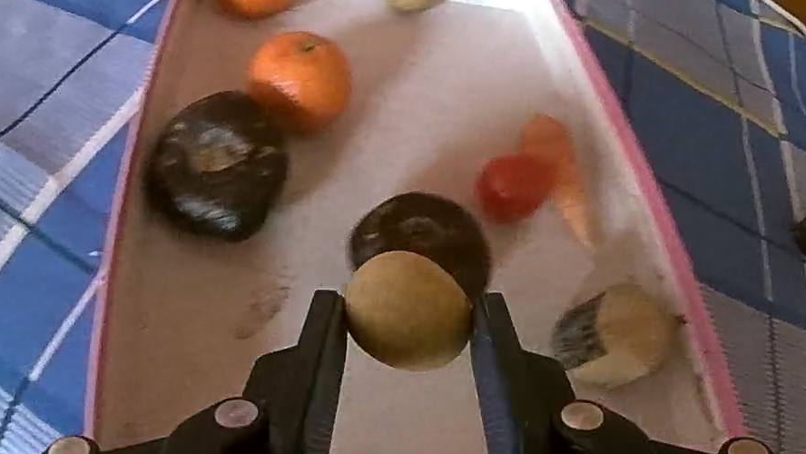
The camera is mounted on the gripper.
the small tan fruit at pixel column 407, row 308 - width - 0.026 m
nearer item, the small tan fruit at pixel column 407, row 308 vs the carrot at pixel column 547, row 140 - the small tan fruit
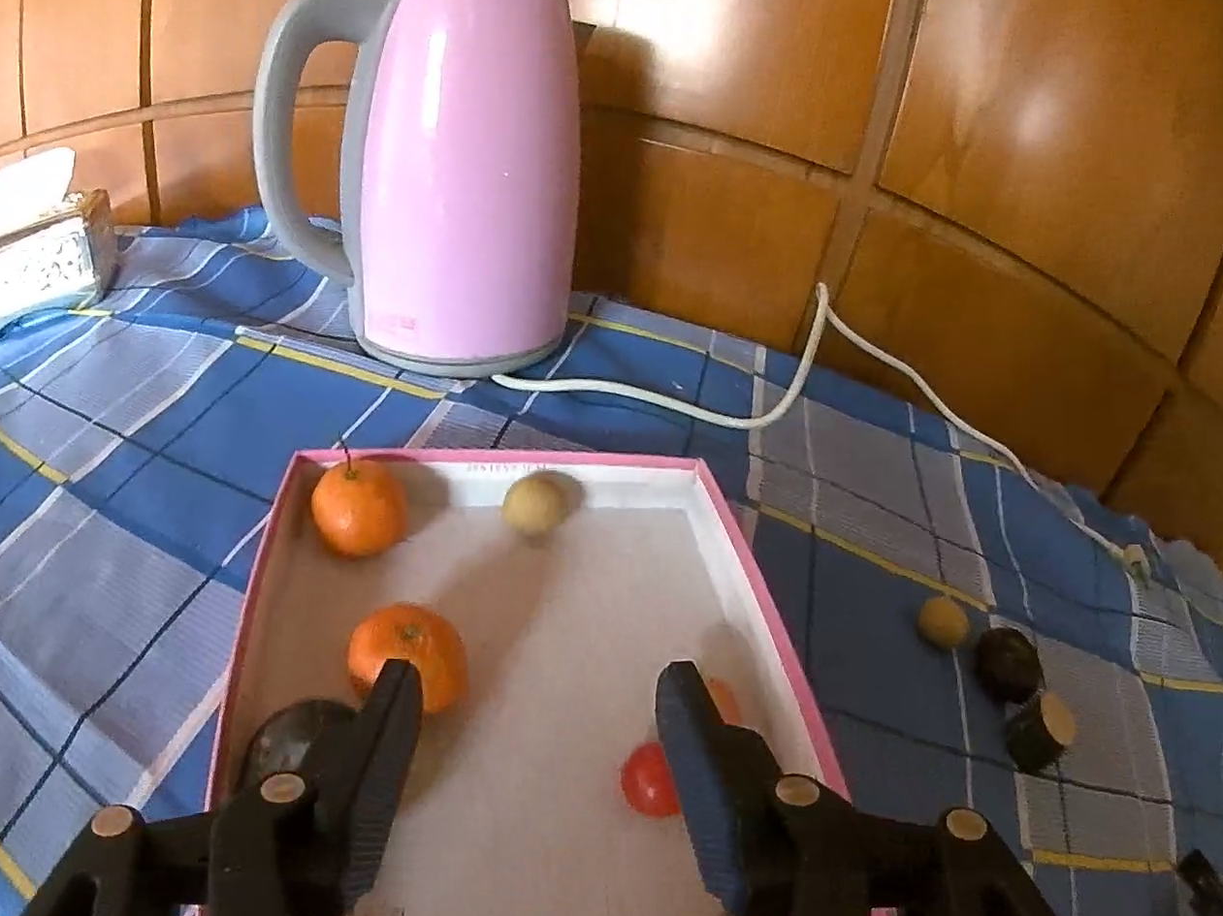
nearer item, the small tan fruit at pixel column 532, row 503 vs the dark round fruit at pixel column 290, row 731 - the dark round fruit
